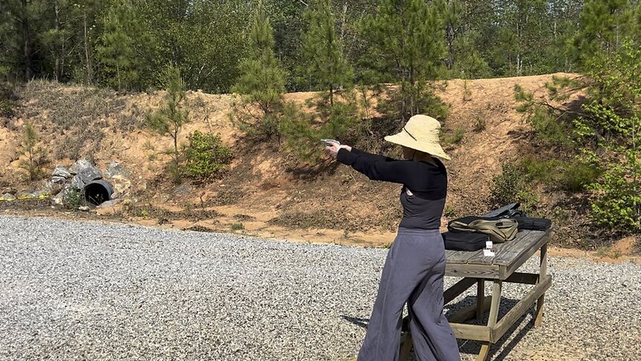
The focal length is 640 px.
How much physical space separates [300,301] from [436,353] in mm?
2550

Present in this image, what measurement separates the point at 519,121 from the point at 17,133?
15.1 meters

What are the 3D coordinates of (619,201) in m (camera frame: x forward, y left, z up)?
(10.47, -4.93, -0.34)

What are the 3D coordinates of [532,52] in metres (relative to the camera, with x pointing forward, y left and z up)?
(26.85, -8.90, 5.36)

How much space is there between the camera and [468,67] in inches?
693

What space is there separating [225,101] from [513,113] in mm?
9596

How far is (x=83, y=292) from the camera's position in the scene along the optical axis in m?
6.92

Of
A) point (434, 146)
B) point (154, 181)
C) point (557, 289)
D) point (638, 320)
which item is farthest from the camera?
point (154, 181)

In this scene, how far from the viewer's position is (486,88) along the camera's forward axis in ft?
56.7

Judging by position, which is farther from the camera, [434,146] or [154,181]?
[154,181]

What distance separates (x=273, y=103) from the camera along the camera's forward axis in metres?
17.8

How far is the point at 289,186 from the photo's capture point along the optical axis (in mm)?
16691

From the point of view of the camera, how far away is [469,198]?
1339 centimetres

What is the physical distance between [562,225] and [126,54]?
1537 cm

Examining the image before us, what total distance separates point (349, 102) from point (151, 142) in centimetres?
725

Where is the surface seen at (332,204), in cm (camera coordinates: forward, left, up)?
(1477, -27, -56)

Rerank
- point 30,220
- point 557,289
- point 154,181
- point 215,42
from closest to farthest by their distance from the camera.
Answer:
point 557,289 → point 30,220 → point 154,181 → point 215,42

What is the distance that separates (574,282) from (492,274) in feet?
12.1

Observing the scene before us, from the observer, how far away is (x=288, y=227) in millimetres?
13390

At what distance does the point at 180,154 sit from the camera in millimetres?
18603

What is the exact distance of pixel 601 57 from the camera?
11.2 m

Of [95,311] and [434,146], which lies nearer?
[434,146]

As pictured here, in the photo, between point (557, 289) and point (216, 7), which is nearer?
point (557, 289)
